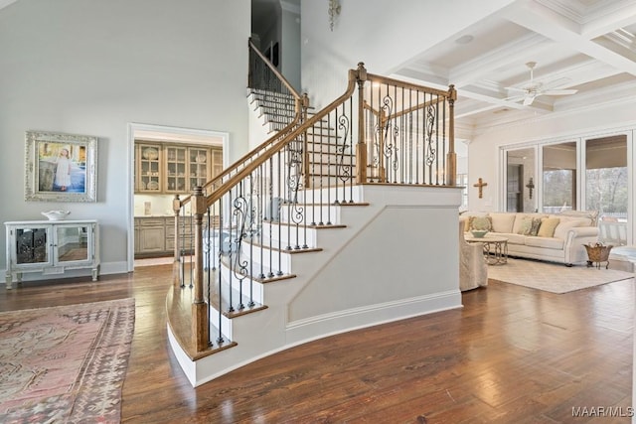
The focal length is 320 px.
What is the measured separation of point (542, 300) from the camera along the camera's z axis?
12.3ft

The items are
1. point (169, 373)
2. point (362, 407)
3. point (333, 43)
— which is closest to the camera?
point (362, 407)

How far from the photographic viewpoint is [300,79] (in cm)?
820

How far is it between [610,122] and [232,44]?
7.78m

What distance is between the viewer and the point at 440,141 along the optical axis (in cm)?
831

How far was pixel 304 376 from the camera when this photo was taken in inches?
81.8

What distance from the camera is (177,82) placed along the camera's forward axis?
18.5ft

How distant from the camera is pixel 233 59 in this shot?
6105 mm

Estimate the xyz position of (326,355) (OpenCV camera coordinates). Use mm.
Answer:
(62, 1063, 2367)

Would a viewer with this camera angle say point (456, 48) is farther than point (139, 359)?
Yes

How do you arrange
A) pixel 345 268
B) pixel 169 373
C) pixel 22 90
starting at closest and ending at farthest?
1. pixel 169 373
2. pixel 345 268
3. pixel 22 90

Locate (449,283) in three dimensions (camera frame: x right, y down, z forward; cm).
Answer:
(143, 78, 349)

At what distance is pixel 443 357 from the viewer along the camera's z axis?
2.33m

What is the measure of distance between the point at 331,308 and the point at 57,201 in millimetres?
4710

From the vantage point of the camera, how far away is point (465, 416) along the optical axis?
5.52ft

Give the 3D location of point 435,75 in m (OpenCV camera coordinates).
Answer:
(2.09, -2.42, 5.71)

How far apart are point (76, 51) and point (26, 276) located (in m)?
3.49

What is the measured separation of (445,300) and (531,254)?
160 inches

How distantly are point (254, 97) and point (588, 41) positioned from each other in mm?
4994

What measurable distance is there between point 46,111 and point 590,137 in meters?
10.2

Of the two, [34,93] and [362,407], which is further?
[34,93]

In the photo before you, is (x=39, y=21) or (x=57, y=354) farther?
(x=39, y=21)

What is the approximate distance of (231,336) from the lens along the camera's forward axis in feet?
7.23
